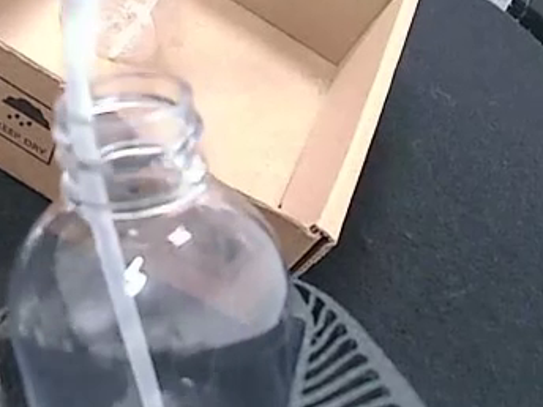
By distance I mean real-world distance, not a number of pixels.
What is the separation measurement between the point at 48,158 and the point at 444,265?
0.16 metres

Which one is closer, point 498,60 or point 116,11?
point 116,11

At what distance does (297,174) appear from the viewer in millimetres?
254

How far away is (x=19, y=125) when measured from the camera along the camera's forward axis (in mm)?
191

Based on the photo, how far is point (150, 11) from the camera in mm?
268

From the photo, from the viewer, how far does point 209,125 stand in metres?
0.26

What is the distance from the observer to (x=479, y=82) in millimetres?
360

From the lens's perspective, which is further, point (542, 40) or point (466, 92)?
point (542, 40)

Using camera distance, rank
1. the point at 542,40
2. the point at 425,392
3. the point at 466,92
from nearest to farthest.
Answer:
the point at 425,392, the point at 466,92, the point at 542,40

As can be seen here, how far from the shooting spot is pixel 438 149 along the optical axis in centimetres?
31.8

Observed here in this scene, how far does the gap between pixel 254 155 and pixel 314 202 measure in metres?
0.06

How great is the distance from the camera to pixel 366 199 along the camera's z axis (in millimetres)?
281

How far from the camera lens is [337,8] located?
29.0 centimetres

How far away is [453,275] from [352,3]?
0.11m

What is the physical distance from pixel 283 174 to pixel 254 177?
1.2 centimetres

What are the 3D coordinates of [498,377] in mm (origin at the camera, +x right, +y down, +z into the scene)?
(78, 60, 264)

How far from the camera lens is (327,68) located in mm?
308

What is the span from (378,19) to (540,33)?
662mm

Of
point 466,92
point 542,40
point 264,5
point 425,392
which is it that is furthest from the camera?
point 542,40

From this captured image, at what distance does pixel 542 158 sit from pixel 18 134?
0.812 feet

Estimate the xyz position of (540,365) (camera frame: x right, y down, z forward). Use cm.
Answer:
(9.6, 5.8, 27.6)

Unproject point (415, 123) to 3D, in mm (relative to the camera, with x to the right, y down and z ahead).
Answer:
(62, -35, 320)

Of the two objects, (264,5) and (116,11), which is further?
(264,5)
